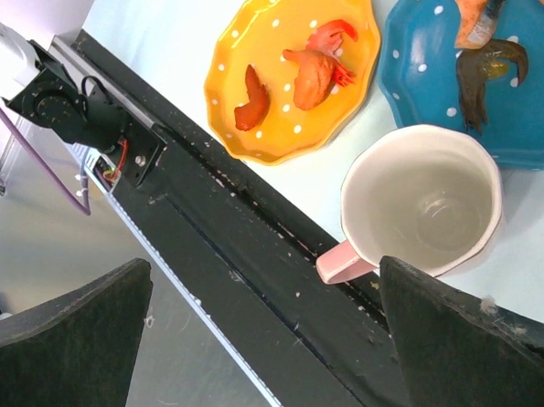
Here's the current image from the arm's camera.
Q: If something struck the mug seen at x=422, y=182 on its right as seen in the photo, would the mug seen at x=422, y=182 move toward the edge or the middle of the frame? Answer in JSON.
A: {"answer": "the middle"}
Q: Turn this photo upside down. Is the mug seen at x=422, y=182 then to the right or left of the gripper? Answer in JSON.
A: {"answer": "left"}
